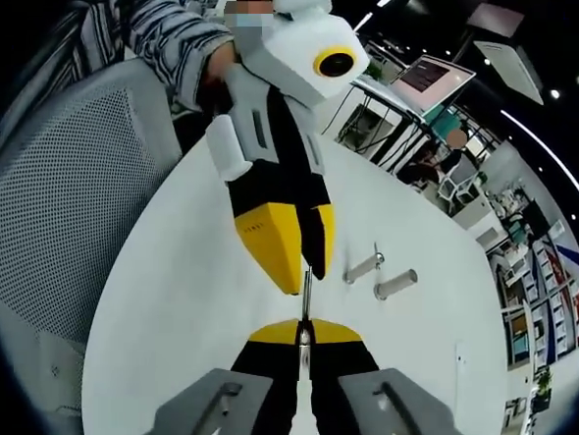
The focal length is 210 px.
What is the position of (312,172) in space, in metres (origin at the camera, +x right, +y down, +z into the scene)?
(0.015, -0.030, 0.135)

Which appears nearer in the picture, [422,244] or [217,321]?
[217,321]

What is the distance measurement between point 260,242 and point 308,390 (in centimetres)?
17.2

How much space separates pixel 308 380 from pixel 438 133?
5.978 ft

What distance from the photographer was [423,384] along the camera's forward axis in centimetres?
18.9

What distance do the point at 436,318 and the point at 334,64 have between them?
1.356 ft

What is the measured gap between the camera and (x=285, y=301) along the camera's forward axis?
0.207 meters

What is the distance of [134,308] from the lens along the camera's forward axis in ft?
0.454

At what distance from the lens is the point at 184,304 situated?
0.537 ft

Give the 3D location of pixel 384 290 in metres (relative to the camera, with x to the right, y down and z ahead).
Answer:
(0.129, 0.098, 0.250)

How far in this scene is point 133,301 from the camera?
14.1 cm

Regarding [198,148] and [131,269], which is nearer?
[131,269]

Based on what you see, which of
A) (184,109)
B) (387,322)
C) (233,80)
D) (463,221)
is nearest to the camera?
(233,80)

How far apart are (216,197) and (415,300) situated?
34.8 cm

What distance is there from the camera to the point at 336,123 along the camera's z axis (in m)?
1.761

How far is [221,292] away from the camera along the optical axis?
18.7 centimetres

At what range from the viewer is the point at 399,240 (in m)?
0.359

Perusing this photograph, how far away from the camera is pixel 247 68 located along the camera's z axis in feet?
0.316

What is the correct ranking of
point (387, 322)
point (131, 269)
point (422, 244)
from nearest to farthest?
point (131, 269), point (387, 322), point (422, 244)

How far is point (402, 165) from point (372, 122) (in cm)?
64.5

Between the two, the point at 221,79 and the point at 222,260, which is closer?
the point at 221,79

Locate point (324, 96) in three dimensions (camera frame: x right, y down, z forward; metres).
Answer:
(0.026, -0.092, 0.136)

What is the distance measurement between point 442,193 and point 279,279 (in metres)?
2.756
